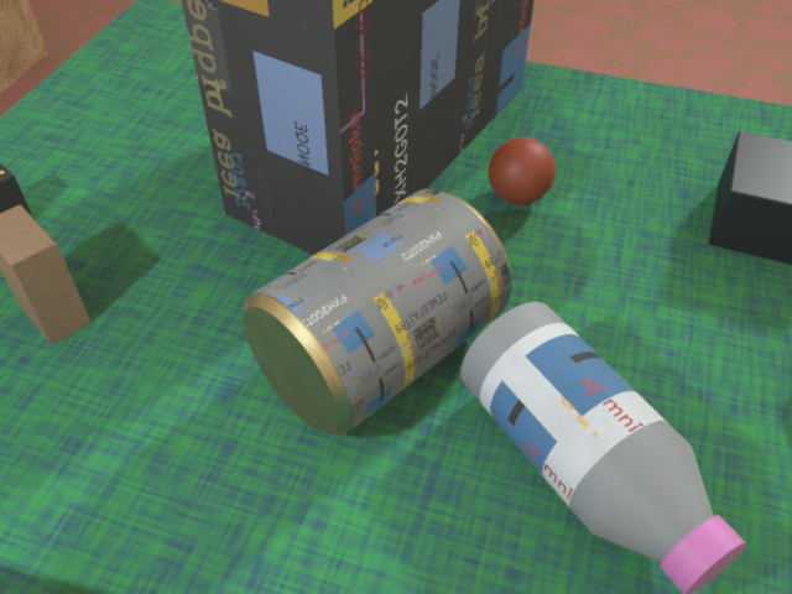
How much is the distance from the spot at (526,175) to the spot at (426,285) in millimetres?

140

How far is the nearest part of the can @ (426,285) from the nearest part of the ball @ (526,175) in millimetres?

71

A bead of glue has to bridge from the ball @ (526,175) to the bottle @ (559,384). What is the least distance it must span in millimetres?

106

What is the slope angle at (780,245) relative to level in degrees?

90

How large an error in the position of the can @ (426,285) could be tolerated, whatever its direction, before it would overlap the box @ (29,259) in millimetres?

95

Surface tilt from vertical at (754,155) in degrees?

90

